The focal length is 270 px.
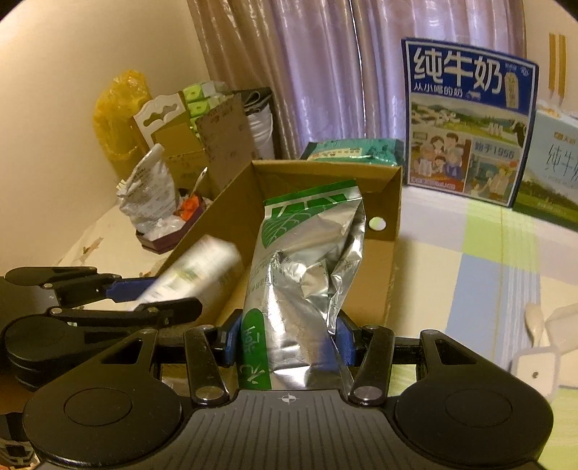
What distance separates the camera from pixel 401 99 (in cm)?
110.4

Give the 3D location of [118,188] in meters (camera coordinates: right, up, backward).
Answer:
(-0.646, 0.232, -0.863)

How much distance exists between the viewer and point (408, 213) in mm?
418

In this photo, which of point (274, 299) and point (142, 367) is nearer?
point (142, 367)

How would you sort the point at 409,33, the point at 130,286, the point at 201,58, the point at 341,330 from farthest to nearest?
the point at 201,58, the point at 409,33, the point at 130,286, the point at 341,330

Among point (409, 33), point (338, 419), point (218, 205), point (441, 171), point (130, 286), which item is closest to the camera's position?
point (338, 419)

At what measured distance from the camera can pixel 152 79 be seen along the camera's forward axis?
1.246 meters

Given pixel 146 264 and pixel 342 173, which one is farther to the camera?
pixel 146 264

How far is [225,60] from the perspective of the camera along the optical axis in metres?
1.381

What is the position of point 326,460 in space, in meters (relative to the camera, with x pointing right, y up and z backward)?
(0.007, -0.038, -0.038)

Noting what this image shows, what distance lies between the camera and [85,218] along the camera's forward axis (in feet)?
3.869

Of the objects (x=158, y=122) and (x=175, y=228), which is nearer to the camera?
(x=175, y=228)

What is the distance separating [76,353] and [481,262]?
1.447ft

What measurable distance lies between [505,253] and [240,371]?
16.36 inches

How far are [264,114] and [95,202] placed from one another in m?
1.056

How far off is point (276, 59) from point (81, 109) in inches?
42.01

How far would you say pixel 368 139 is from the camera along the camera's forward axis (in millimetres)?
516

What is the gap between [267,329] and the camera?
0.105 m

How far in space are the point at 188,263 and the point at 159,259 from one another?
79.9 centimetres

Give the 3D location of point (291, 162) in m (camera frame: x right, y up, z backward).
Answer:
(0.004, 0.115, -0.344)

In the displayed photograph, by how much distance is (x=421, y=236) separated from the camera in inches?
14.89

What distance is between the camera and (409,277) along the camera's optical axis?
334mm

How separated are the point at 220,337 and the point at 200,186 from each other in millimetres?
1059
